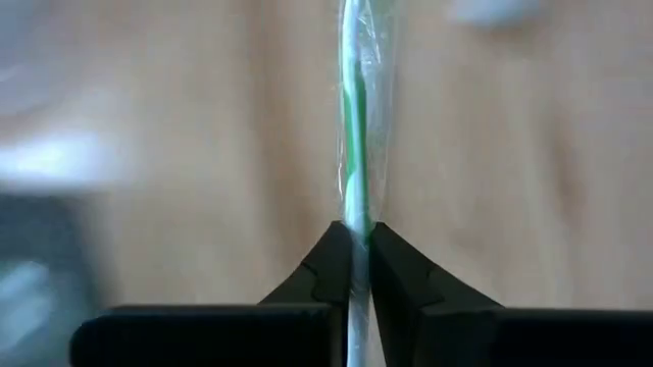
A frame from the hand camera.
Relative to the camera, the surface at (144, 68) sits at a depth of 22.2 centimetres.
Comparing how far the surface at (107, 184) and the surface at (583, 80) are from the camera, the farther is the surface at (107, 184).
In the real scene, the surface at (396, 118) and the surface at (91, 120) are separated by 20.8 centimetres, point to point.
